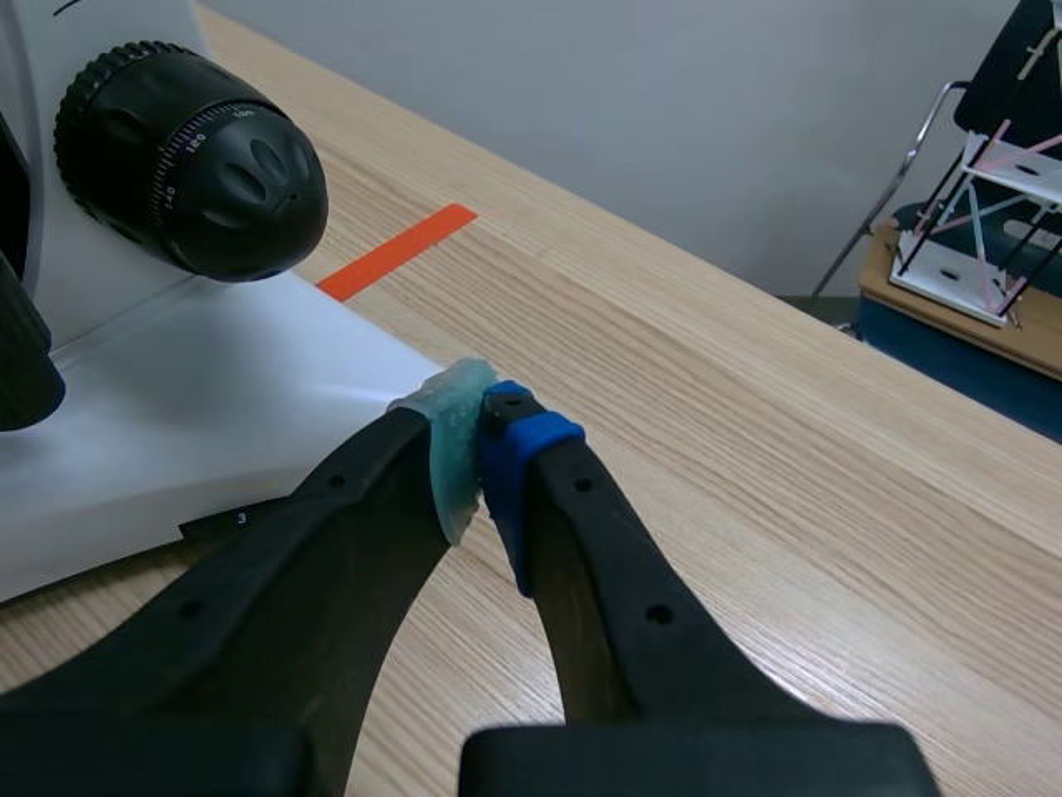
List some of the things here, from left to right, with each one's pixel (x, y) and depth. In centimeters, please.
1. white microscope: [163, 364], 21.3 cm
2. orange tape strip: [402, 248], 37.1 cm
3. dark blue chair: [1036, 117], 78.4 cm

